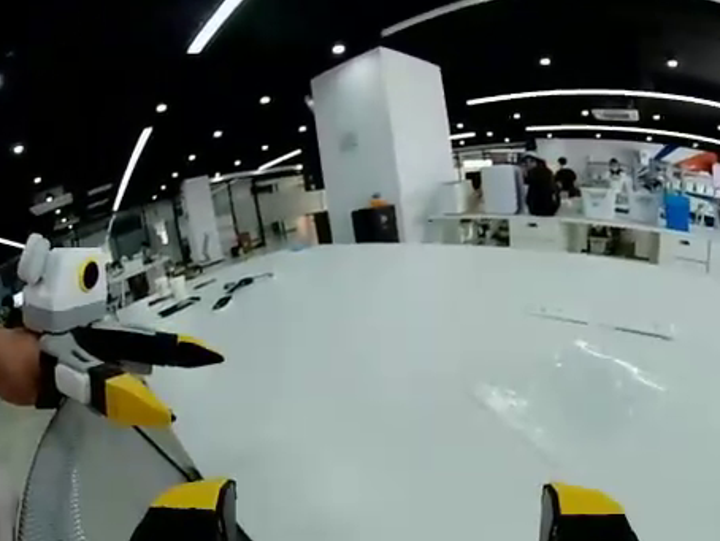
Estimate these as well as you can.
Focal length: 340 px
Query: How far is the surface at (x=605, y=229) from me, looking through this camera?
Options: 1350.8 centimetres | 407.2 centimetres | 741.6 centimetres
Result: 407.2 centimetres
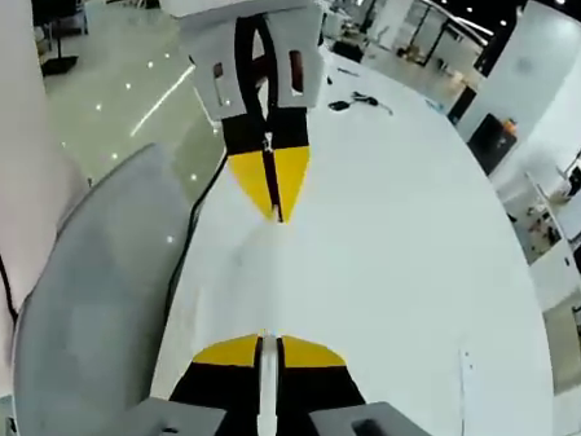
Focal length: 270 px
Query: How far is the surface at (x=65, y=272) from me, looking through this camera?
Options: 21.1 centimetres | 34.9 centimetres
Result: 21.1 centimetres
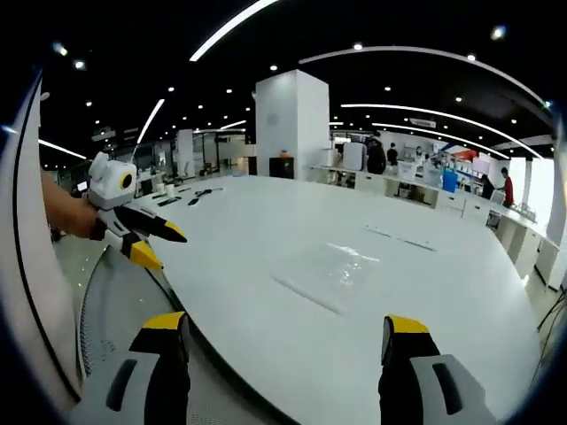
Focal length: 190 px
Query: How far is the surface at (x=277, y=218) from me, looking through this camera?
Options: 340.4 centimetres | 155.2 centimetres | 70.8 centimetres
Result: 70.8 centimetres
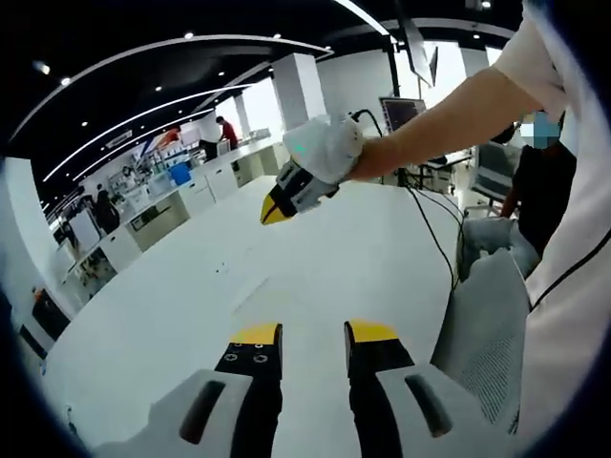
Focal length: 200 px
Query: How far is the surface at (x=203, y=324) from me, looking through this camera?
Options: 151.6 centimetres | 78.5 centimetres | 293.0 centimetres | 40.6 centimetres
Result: 40.6 centimetres
